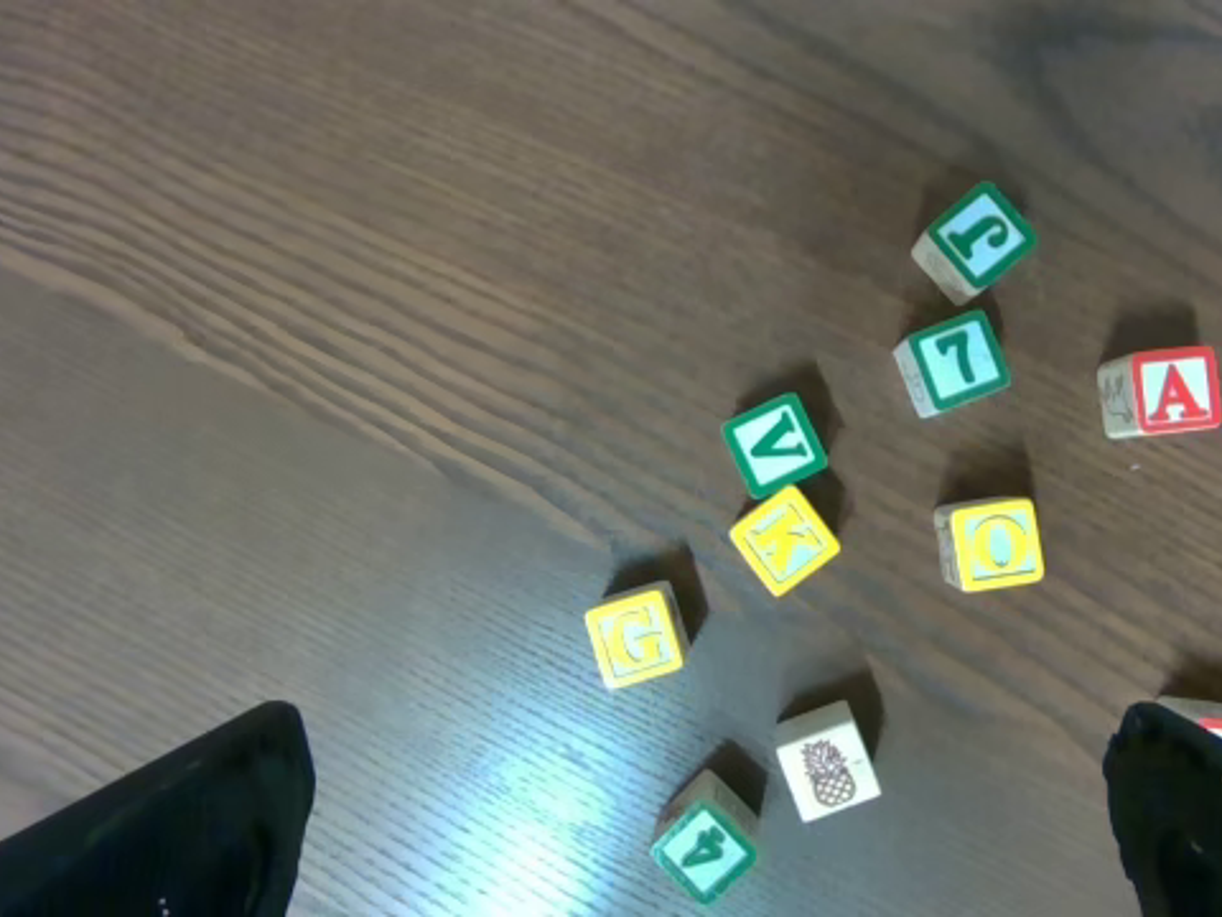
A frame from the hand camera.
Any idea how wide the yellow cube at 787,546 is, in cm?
approximately 2.9 cm

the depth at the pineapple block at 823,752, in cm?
approximately 29.7 cm

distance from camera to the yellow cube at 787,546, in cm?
approximately 29.9 cm

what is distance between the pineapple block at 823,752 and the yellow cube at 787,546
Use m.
approximately 0.075 m

